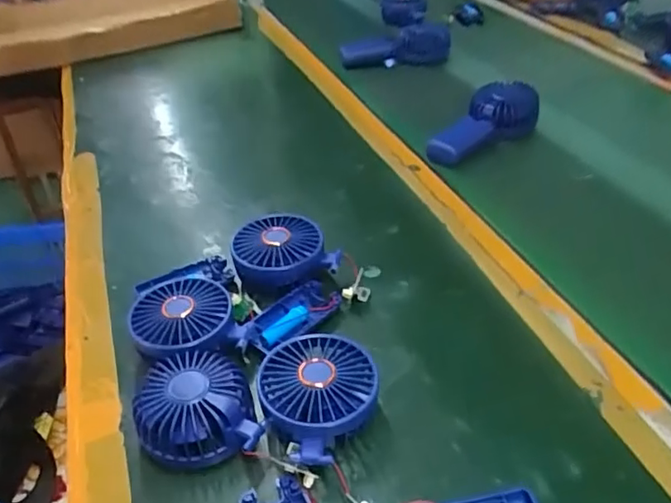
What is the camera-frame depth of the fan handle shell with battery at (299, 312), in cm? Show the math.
Opposite edges: (255, 349), (335, 290)
Real size parallel to the image plane: about 8.7 cm
Size in the image = sqrt((335 - 255)^2 + (349 - 290)^2) = 99 px
Focal length: about 570 px
Depth = focal length * real size / size in the image = 570 * 8.7 / 99 = 50.1 cm
